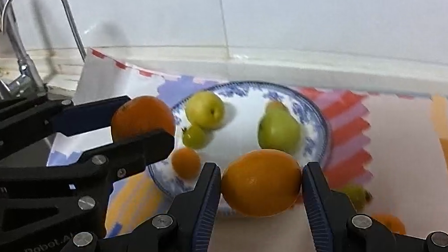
1. Which side of the image would the orange fruit at (139, 115) move toward on its way to the blue-patterned white plate at (246, 99), the left or the right?
right
2. Would getting the orange fruit at (139, 115) to the green apple-like fruit at (203, 107) involve moving it closer to the camera or farther from the camera?
farther
3. in this photo, which way does the smooth yellow-orange fruit at (263, 182) have to slide to end up at the orange fruit at (139, 115): right or left?
left
4. Measured from the camera's view, what's the offset of the smooth yellow-orange fruit at (263, 182) from the green apple-like fruit at (203, 107) in left/right, up/down and forward/back?
right: 6.8 cm, down: 2.1 cm and back: 21.0 cm
5. in terms of distance from the camera, is the orange fruit at (139, 115) farther or closer than the blue-patterned white plate at (246, 99)?
closer
